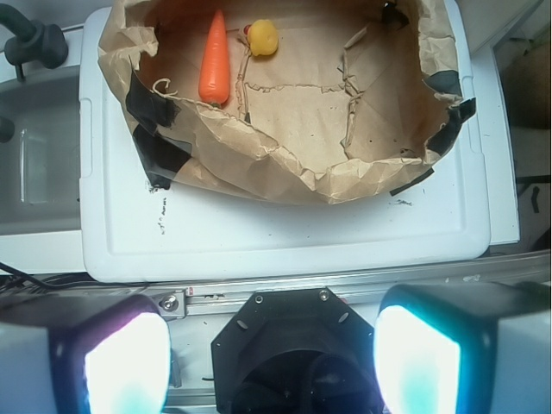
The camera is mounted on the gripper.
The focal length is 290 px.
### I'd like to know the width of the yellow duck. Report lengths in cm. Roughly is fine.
around 3 cm

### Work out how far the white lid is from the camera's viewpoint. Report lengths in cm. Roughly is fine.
around 28 cm

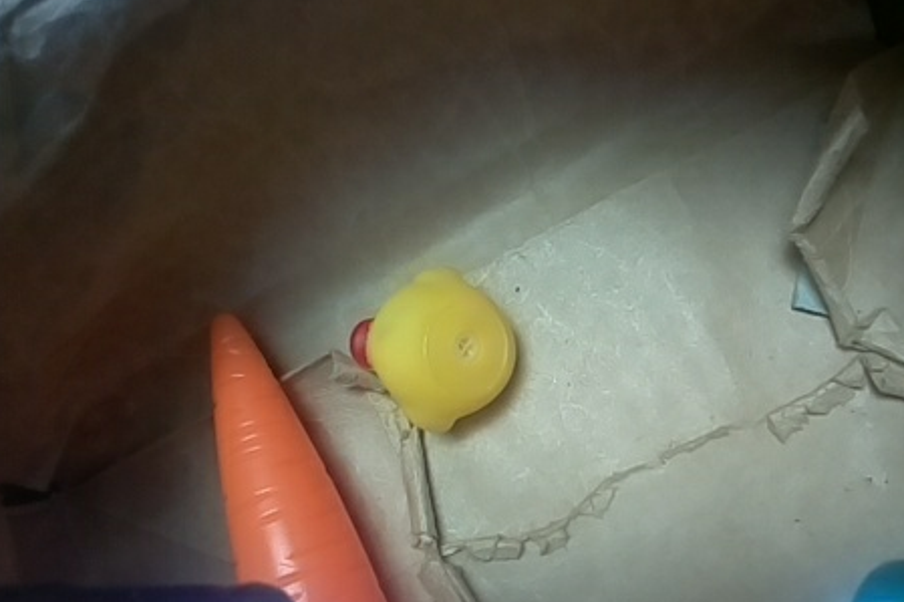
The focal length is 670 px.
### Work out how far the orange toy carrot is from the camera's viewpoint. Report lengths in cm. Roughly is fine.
around 14 cm

